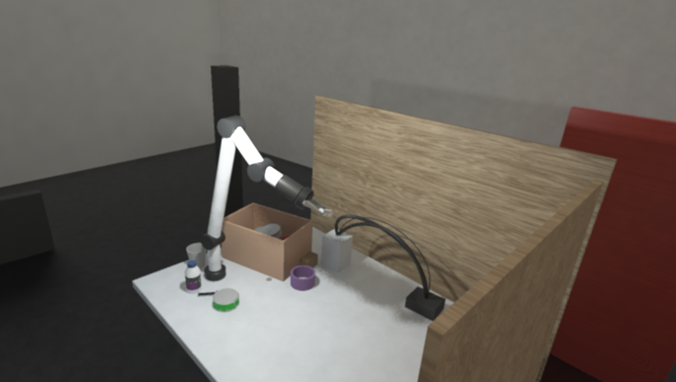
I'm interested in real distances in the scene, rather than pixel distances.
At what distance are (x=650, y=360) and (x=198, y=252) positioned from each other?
201.0 cm

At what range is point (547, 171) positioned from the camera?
1150 millimetres

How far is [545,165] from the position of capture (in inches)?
45.22

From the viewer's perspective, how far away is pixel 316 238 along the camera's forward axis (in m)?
1.75

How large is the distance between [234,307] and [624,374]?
1820 mm

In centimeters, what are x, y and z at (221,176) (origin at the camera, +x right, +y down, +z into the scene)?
(-37.8, -4.6, 123.8)

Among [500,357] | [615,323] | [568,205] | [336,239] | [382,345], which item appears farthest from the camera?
[615,323]

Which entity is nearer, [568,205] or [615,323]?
[568,205]

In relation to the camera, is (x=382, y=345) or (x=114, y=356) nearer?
(x=382, y=345)

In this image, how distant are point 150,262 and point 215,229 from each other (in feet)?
4.99

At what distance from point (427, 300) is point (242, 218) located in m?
0.80

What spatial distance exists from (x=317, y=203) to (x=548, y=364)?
161.5 centimetres

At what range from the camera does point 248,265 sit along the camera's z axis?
4.897ft

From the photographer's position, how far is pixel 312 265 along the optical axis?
4.967 feet

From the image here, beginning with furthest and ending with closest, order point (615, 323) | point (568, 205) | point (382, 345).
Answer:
1. point (615, 323)
2. point (382, 345)
3. point (568, 205)

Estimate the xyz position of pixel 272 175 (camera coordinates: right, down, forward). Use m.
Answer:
(-0.196, -0.045, 1.149)

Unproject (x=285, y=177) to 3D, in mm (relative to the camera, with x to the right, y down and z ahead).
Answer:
(-159, -40, 1148)

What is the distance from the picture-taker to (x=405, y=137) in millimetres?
1471

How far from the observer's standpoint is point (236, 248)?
1496 millimetres

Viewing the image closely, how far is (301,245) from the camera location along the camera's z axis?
149.5 cm

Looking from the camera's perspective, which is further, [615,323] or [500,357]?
[615,323]

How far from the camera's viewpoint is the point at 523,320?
77.2cm

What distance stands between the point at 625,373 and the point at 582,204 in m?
1.49
